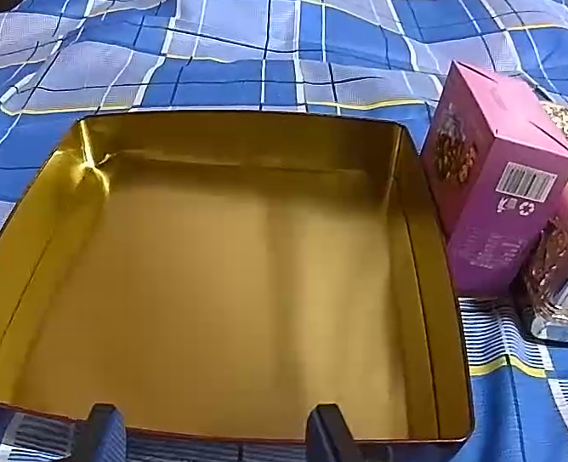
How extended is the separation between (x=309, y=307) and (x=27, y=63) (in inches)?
22.35

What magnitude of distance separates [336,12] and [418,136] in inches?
13.76

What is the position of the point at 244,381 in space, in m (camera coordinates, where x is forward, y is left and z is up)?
(0.295, 0.022, -0.088)

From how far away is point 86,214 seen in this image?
406 mm

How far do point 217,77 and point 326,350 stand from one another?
0.39 m

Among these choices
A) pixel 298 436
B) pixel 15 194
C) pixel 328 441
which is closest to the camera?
pixel 328 441

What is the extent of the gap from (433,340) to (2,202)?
366 millimetres

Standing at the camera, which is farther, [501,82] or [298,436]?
[501,82]

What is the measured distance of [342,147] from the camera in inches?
17.19

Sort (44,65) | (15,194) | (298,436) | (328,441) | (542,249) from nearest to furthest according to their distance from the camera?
(328,441)
(298,436)
(542,249)
(15,194)
(44,65)

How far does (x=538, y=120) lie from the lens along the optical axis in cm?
29.1

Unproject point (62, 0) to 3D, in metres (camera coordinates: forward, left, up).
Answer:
(0.788, 0.369, 0.411)

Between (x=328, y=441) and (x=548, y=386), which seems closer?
(x=328, y=441)

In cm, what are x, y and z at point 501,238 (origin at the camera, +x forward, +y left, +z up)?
(30.9, -13.7, -0.3)

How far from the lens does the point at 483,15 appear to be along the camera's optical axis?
80.2cm

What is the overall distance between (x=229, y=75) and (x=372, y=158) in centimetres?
23.9

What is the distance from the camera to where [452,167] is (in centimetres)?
32.1

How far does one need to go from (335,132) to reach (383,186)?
6.0 centimetres

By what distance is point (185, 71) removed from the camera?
0.60 m

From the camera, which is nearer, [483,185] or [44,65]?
[483,185]

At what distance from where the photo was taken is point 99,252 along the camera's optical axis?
14.62 inches

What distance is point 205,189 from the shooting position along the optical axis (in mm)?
429

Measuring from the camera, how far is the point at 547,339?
1.068 feet
